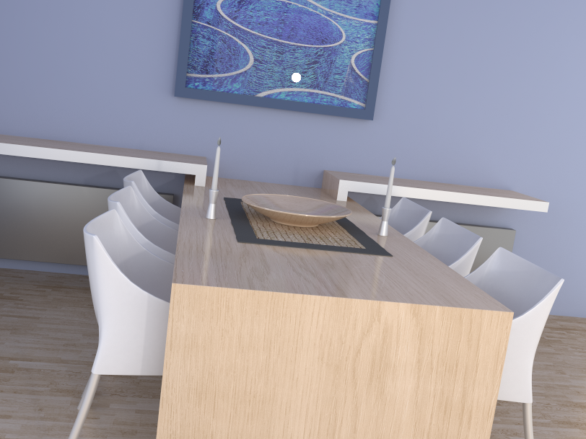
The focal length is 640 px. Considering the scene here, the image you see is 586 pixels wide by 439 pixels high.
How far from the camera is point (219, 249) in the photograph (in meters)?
2.19

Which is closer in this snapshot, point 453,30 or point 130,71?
point 130,71

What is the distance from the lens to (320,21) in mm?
3891

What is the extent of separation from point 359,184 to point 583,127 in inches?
68.0

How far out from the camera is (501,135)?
4281mm

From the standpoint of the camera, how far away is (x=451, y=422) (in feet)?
6.45

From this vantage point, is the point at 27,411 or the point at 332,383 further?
the point at 27,411

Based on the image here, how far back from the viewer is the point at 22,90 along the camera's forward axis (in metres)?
3.77

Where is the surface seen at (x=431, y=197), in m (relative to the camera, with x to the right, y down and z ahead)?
(0.82, -0.13, 3.81)

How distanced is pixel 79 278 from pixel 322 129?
1.80 m

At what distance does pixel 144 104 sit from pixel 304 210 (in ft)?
4.85

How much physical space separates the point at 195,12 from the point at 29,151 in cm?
127

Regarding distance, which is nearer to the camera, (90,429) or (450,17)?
(90,429)

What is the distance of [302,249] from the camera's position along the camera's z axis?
2360 millimetres

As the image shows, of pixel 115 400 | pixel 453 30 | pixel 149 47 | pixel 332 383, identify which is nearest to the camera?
pixel 332 383

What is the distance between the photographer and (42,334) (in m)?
3.06

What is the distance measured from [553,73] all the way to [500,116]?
1.45ft

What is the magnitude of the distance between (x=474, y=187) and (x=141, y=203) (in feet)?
7.76

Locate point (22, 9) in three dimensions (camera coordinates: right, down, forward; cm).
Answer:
(-160, -125, 368)

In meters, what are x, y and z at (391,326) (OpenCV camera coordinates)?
(0.28, 0.31, 1.88)

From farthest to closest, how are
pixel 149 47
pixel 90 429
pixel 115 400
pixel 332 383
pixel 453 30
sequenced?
pixel 453 30 > pixel 149 47 > pixel 115 400 > pixel 90 429 > pixel 332 383

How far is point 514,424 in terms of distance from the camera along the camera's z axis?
2.83 metres

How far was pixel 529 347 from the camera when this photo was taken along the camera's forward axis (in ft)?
7.02
